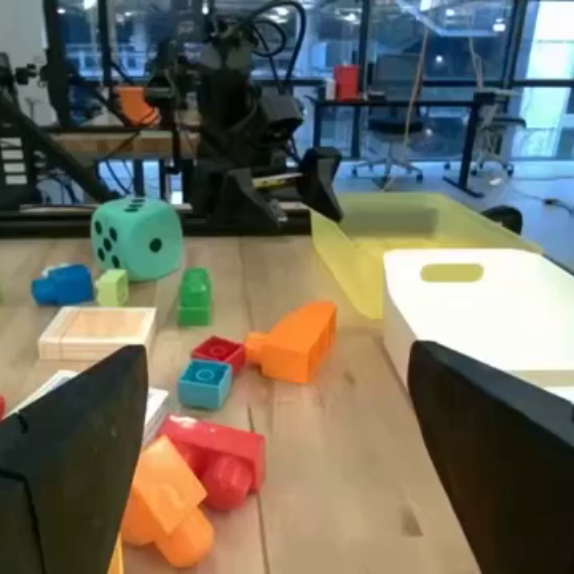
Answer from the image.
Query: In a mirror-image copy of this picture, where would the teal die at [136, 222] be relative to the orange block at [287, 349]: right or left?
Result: right
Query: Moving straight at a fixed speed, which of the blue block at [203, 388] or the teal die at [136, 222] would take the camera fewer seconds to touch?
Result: the blue block
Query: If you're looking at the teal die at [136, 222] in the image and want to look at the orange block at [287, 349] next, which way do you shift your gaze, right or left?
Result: right
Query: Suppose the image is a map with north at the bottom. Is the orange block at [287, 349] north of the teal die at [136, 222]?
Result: yes
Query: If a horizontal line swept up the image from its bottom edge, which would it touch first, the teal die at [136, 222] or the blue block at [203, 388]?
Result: the blue block
